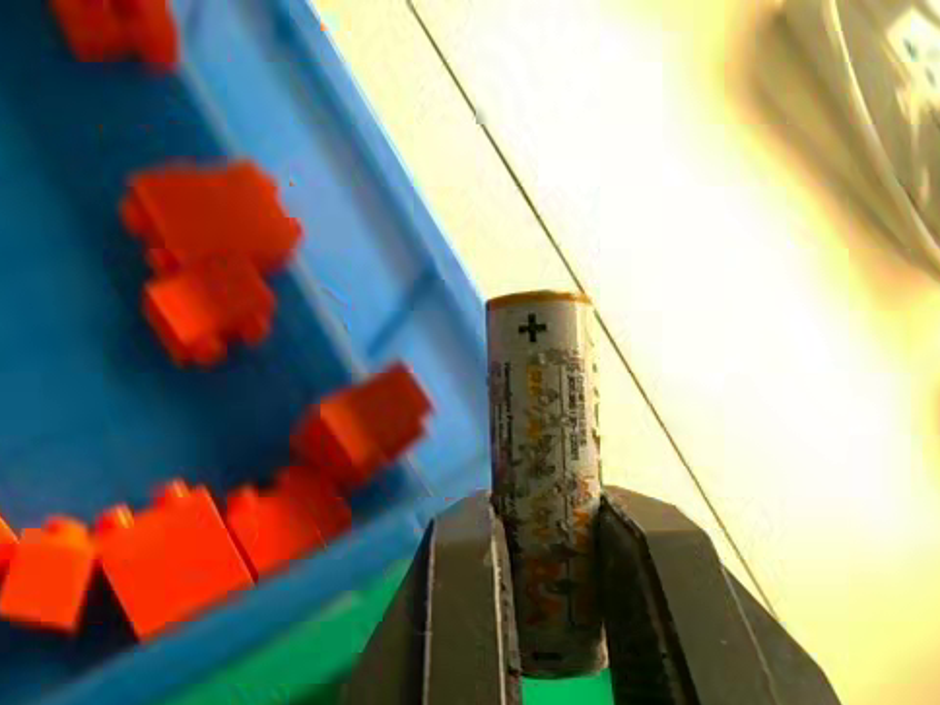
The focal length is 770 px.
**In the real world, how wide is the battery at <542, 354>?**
Approximately 0.013 m

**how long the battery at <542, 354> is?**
Approximately 0.047 m

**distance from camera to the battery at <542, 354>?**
Approximately 0.095 m

